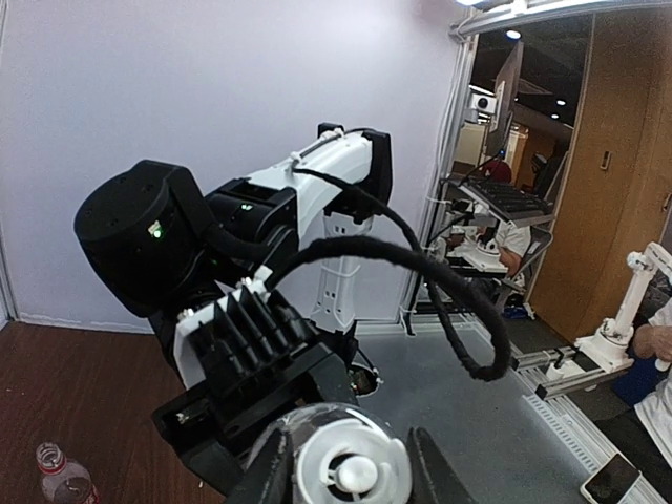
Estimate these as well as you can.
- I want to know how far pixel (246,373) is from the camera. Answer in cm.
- 9.6 centimetres
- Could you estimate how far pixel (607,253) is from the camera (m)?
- 2.083 metres
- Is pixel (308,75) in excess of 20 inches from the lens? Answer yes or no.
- Yes
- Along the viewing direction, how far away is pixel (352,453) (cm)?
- 7.8 centimetres
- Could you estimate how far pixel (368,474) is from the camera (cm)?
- 7.5 centimetres
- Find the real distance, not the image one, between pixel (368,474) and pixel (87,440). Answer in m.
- 0.555 metres
